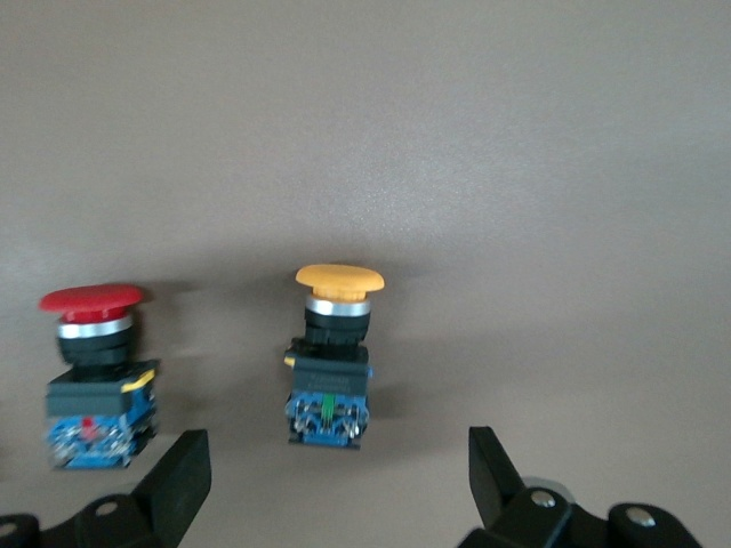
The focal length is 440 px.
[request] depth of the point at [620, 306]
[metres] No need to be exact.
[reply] 0.23 meters
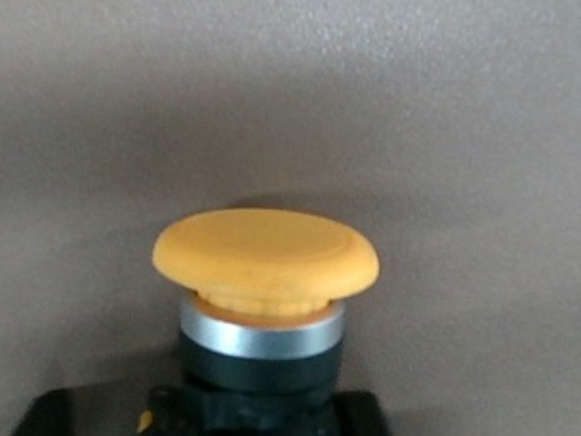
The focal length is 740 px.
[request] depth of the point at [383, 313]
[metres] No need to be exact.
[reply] 0.16 meters
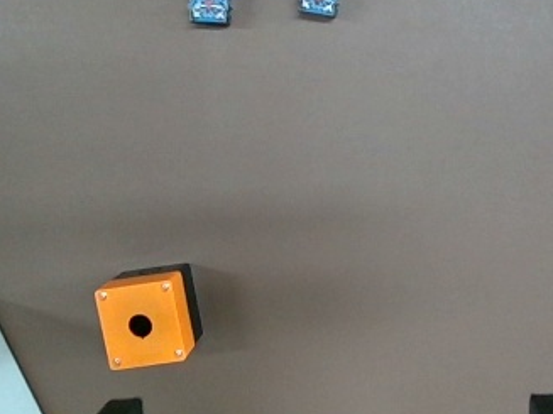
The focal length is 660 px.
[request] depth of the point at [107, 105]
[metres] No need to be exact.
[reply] 0.67 meters
